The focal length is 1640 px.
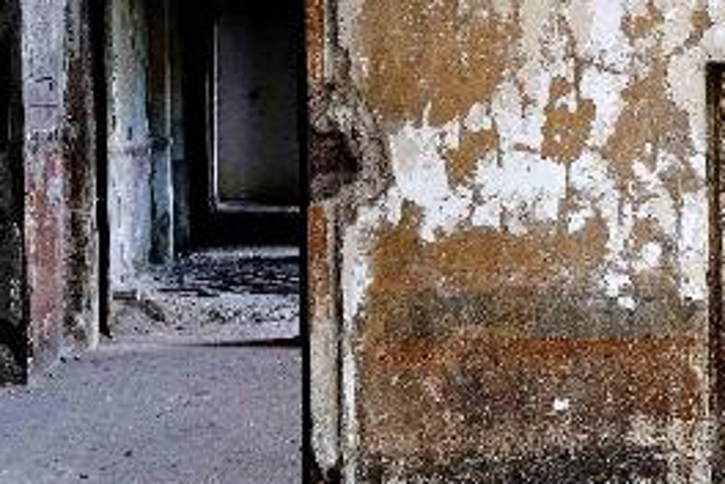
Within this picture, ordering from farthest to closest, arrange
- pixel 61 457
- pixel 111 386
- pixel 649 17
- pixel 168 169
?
pixel 168 169
pixel 111 386
pixel 61 457
pixel 649 17

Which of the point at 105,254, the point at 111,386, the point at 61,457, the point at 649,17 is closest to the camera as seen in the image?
the point at 649,17

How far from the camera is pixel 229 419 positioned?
6.92m

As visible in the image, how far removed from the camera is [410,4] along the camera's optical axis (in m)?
4.13

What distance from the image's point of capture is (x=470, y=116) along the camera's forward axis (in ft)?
13.6

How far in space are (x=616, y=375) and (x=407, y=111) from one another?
2.82 feet

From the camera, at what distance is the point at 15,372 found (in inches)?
310

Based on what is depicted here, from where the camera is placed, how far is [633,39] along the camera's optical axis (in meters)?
4.14

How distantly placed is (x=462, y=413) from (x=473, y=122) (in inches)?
29.1

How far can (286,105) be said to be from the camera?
16342mm

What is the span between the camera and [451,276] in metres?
4.18

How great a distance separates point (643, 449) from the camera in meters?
4.20

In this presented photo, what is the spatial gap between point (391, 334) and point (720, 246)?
928 millimetres

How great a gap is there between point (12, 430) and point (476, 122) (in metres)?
3.27

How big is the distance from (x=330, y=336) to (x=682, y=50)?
115cm

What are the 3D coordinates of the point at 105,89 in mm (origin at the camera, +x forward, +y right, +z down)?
(9395, -1460, -870)

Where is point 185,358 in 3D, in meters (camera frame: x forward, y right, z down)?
(8.63, -0.92, 0.60)

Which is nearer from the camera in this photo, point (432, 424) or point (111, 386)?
point (432, 424)

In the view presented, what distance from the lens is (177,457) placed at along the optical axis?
613cm

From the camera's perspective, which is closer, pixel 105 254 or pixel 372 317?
pixel 372 317

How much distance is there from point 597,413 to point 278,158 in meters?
12.4

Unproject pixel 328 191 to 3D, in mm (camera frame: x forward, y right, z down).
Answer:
(4160, -86, -129)

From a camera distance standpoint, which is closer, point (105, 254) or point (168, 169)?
point (105, 254)
